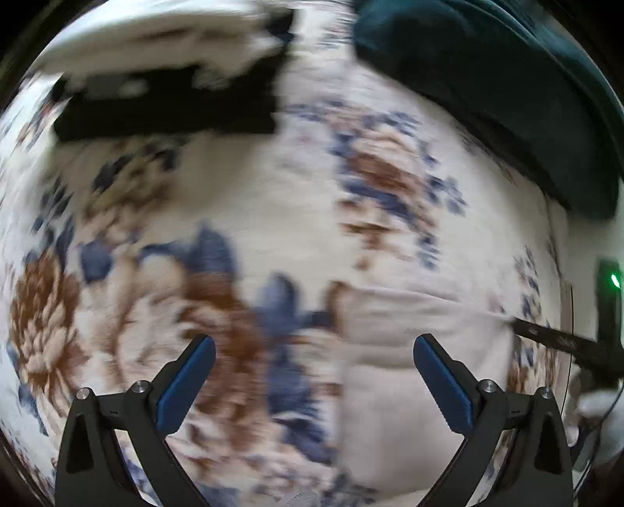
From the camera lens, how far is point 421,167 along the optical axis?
0.718 feet

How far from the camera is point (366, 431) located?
136 millimetres

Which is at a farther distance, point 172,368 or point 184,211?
point 184,211

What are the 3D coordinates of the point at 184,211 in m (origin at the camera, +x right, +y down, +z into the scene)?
(-0.095, -0.039, 0.153)

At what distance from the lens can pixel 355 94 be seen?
22.7 cm

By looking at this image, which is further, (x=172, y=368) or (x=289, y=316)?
(x=289, y=316)

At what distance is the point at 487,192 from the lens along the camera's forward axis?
0.233m

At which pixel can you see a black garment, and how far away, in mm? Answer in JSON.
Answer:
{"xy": [164, 113], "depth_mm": 151}

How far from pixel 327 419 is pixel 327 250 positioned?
0.120 metres

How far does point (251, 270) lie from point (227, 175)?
78mm

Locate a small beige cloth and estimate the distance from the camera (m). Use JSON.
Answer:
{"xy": [382, 410], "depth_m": 0.143}

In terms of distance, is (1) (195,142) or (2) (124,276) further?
(1) (195,142)

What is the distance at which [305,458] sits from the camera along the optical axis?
0.124 meters

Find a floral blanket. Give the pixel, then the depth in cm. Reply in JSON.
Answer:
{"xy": [273, 195], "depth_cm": 17.1}

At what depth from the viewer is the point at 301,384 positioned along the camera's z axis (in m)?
0.142

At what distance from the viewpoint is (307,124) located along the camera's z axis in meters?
0.201

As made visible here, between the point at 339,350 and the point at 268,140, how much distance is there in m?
0.180

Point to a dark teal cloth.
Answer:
(488, 78)

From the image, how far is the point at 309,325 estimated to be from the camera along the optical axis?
154 mm

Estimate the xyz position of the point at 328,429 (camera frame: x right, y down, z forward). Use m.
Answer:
(0.010, 0.113, 0.134)
